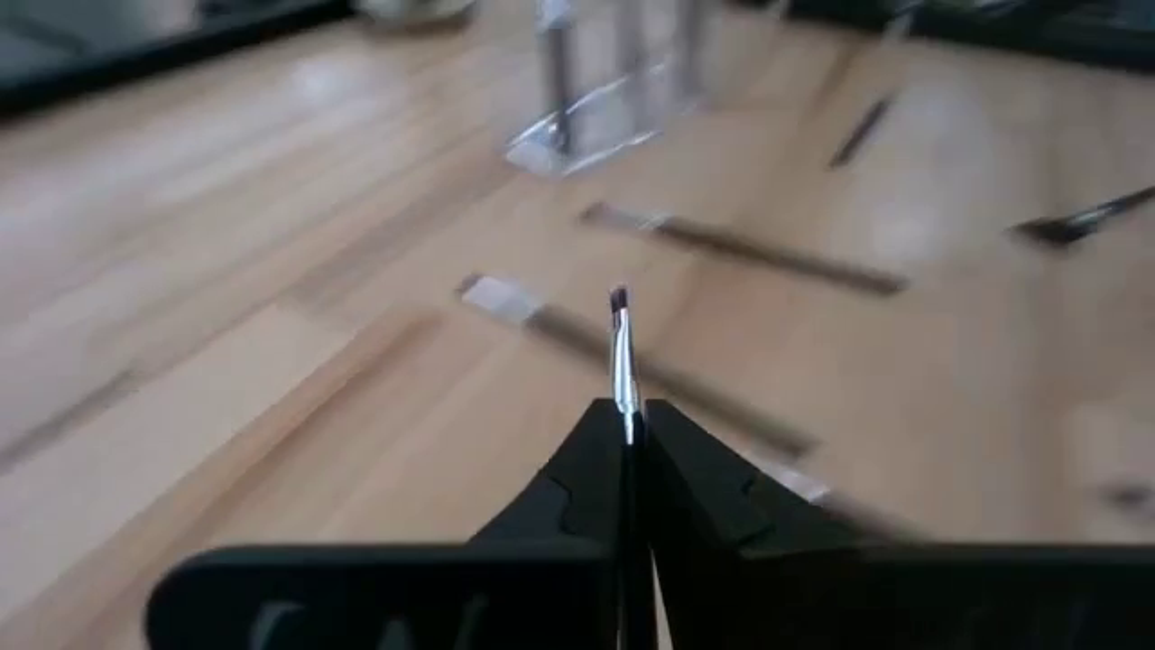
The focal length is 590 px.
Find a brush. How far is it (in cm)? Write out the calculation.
Pixel: (675, 228)
Opposite edges: (589, 208), (903, 287)
Apparent size = sqrt((903 - 589)^2 + (287 - 208)^2) = 324 px
Real size: about 14.4 cm
Distance from the camera = focal length * real size / apparent size = 590 * 14.4 / 324 = 26.2 cm
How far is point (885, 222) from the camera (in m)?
0.29
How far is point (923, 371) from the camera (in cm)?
21.3
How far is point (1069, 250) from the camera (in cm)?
27.8
